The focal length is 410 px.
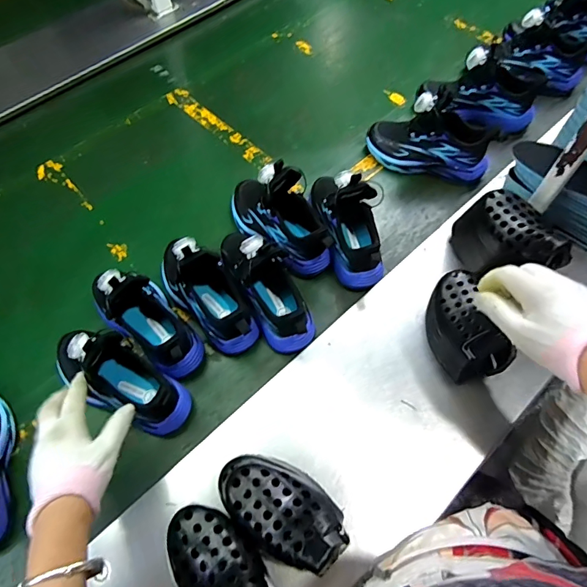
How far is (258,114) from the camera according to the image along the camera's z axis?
2.732 feet

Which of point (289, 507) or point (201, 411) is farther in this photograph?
point (201, 411)

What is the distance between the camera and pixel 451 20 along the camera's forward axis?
951 mm

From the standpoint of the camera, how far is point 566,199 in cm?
60.0

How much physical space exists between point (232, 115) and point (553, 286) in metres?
0.673

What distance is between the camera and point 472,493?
1.663 feet

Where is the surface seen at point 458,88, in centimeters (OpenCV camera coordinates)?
(28.8, -36.1, 74.7)

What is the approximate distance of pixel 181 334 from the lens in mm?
512

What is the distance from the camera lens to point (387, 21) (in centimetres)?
96.3

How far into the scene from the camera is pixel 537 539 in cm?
43.8

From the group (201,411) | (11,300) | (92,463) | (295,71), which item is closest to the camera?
(92,463)

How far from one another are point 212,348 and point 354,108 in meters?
0.564

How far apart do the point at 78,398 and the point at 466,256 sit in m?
0.529

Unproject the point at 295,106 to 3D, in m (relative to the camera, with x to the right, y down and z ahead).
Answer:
(0.004, -0.380, 0.844)

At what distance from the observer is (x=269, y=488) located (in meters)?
0.417

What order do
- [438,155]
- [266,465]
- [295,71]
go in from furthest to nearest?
[295,71], [438,155], [266,465]

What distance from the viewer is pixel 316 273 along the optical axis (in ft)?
2.035

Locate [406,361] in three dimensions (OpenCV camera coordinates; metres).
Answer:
(0.145, 0.088, 0.545)

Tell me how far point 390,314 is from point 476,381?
0.136 meters

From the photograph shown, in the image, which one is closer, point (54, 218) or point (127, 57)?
point (54, 218)

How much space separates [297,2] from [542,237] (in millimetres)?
860

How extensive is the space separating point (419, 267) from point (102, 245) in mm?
500
